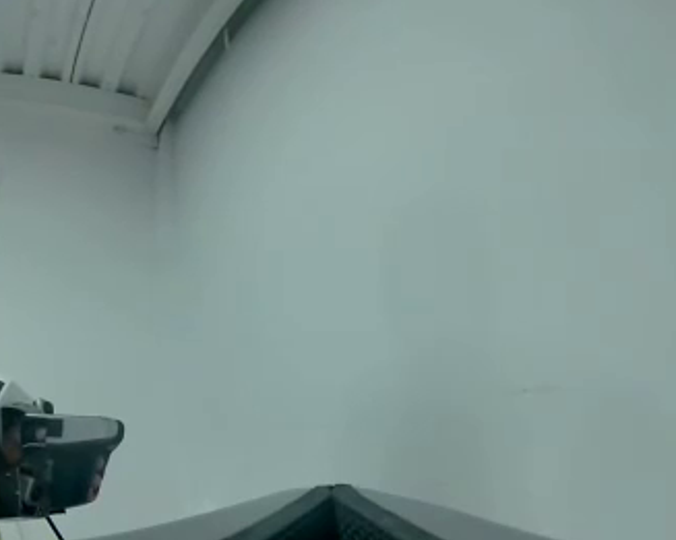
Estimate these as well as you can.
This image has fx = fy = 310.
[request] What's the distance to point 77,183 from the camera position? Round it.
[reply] 1.4 m
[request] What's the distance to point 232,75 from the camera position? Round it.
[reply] 1.3 m
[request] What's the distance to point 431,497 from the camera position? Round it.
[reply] 0.5 m
